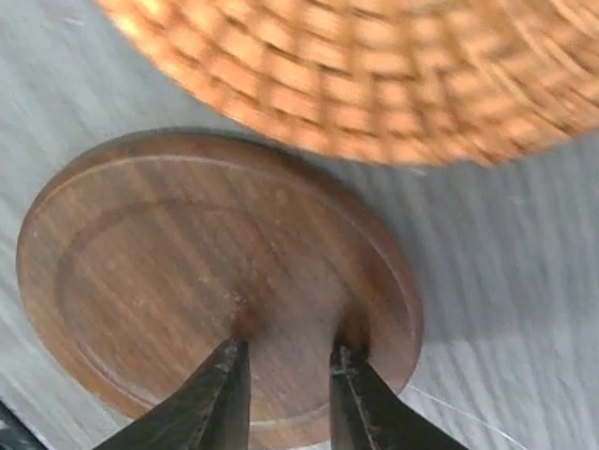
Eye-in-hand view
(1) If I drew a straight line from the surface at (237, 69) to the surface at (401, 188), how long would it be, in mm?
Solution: I get 37 millimetres.
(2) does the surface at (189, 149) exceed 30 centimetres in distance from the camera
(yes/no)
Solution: no
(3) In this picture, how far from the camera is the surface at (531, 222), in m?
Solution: Maybe 0.127 metres.
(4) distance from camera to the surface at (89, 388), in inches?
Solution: Around 6.7 inches.
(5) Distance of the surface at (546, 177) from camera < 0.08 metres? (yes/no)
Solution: no
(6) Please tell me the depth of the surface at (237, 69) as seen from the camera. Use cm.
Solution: Somewhere near 11.2 centimetres.
